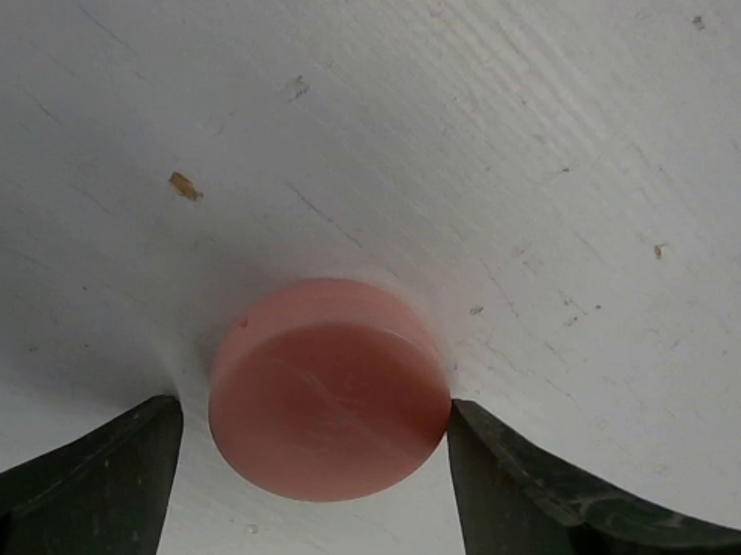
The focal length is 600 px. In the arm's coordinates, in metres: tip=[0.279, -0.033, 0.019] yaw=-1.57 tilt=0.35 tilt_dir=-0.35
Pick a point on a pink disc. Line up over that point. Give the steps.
Pink disc: pixel (329, 405)
Going straight down, the gripper lands at: (311, 411)
Gap right in the picture ~ 0.003 m
Gap up in the picture ~ 0.010 m
Picture right, in the arm's axes = (cos(yaw), sin(yaw)) = (cos(-1.57), sin(-1.57)) = (0.001, -1.000)
Picture up, in the arm's axes = (-sin(yaw), cos(yaw)) = (1.000, 0.001)
Move = gap right * picture right + gap up * picture up = 0.003 * (0.001, -1.000) + 0.010 * (1.000, 0.001) = (0.010, -0.003) m
New position = tip + move = (0.279, -0.033) + (0.010, -0.003) = (0.289, -0.036) m
Length of the move = sqrt(0.010**2 + (-0.003)**2) = 0.010 m
Lined up already (within 0.02 m)? 0.010 < 0.02, so yes
